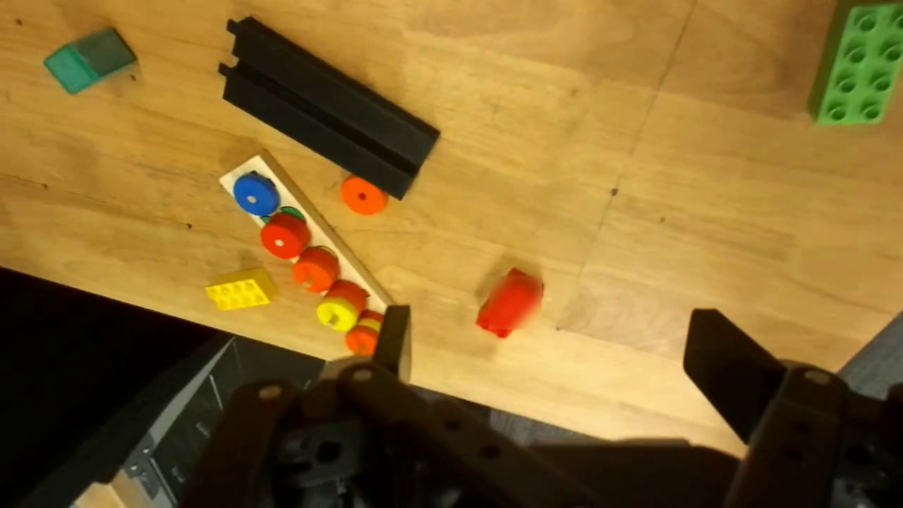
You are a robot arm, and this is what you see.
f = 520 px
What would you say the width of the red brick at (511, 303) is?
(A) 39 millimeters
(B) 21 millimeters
(A)
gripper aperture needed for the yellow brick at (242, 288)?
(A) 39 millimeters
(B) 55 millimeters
(A)
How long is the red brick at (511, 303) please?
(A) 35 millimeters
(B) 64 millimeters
(B)
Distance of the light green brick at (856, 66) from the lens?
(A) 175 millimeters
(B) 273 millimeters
(B)
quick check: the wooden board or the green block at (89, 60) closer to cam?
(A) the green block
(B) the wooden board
(A)
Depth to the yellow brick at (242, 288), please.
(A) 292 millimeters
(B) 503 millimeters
(B)
